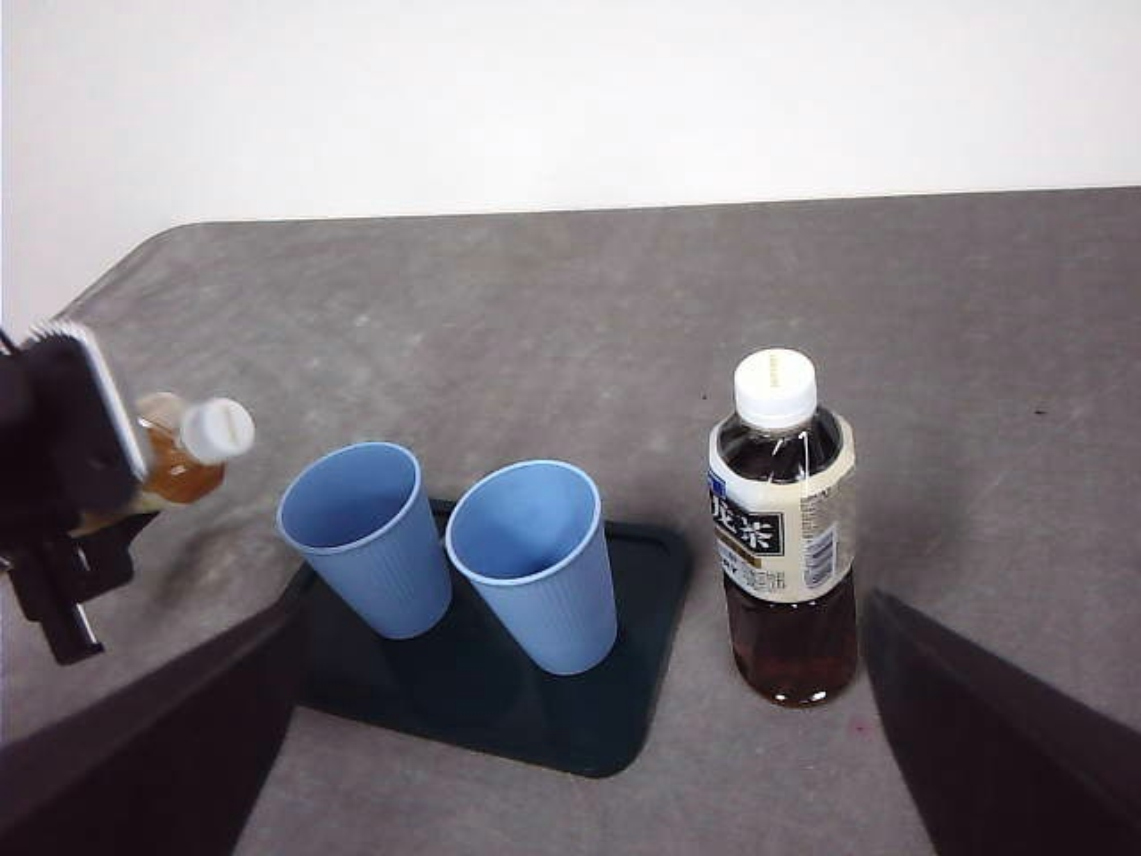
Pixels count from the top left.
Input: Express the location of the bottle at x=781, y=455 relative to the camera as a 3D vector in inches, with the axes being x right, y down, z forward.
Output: (3.0, 0.5, 12.4)
